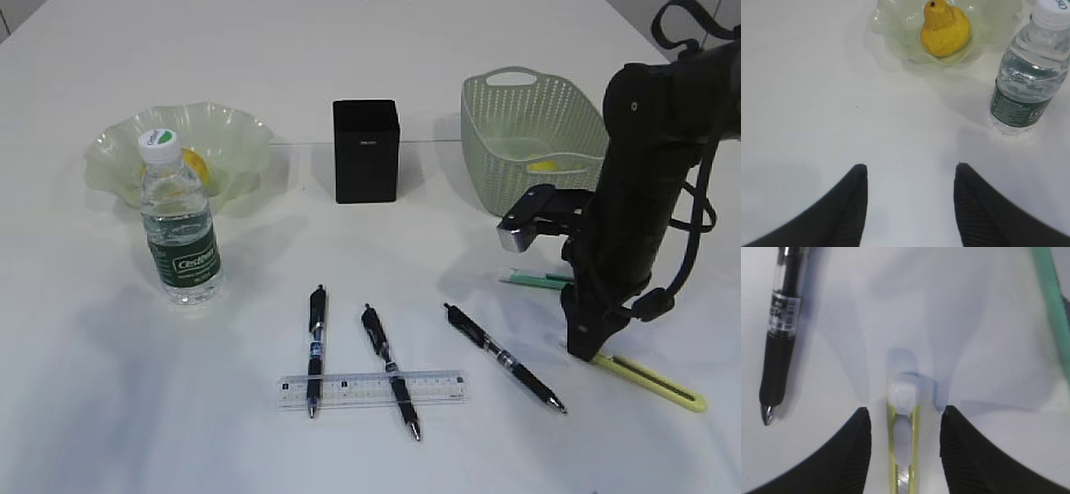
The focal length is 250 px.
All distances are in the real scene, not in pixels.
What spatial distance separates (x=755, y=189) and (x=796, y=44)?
10.37 inches

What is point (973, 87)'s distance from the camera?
1.203 ft

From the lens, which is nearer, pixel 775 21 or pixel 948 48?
pixel 948 48

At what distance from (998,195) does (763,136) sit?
1.256 ft

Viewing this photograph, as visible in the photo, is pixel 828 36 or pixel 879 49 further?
pixel 828 36

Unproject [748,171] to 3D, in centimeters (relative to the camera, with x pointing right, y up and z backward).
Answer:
(-22.1, -7.8, -35.9)

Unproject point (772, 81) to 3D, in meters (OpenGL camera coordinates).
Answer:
(-0.228, 0.058, -0.435)

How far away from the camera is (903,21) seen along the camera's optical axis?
0.437m

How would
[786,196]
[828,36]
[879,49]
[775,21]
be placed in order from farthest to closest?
[775,21], [828,36], [879,49], [786,196]

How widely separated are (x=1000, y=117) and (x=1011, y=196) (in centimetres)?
9.0

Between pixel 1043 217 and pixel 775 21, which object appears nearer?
pixel 1043 217

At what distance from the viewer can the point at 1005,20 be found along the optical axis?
1.235 ft

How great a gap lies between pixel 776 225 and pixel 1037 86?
33.4 cm

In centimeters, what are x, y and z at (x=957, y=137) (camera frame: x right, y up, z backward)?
(6.9, -2.9, -33.3)

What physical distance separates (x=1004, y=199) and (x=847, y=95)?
338mm

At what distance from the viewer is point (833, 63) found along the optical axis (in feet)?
1.424

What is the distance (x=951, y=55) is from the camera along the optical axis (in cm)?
39.1

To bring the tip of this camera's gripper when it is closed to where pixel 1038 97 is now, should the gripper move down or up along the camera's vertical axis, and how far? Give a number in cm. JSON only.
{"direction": "up", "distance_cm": 4.9}

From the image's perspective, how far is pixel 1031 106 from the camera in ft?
0.842

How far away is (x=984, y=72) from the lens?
37.7 cm

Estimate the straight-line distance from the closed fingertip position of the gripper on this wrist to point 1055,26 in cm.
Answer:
16.0

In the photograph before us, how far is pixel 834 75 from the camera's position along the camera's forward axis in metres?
0.420

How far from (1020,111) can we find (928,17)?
17.7 centimetres

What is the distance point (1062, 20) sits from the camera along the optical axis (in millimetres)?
182

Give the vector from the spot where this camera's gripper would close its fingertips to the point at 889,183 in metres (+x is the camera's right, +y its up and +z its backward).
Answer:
(-0.023, -0.054, -0.197)

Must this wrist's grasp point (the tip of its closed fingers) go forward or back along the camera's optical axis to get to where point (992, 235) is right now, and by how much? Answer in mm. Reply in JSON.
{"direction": "back", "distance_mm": 46}

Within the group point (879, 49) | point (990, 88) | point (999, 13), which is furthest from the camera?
point (879, 49)
